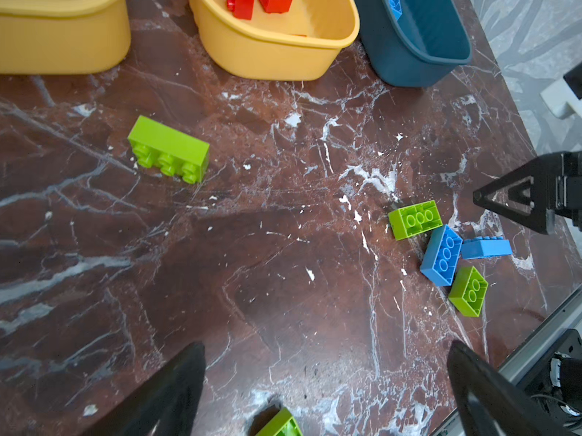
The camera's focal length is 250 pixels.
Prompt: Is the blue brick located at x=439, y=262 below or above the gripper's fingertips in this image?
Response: above

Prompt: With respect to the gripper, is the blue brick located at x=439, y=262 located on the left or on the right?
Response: right

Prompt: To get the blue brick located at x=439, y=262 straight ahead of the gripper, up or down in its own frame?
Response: down

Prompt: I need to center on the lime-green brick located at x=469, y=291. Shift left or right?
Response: right

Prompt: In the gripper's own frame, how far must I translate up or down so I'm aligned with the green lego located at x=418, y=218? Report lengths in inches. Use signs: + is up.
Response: -1.9

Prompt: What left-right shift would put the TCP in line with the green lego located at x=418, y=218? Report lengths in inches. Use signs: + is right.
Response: 4.5

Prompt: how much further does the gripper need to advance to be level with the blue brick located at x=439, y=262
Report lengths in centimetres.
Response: 16.9

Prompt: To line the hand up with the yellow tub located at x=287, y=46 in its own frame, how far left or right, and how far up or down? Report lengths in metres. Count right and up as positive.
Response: -0.032, 0.117

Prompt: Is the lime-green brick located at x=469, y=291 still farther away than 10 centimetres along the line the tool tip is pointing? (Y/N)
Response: Y

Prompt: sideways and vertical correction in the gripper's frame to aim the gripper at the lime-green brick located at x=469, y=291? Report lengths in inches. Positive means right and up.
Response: 6.9, -4.7

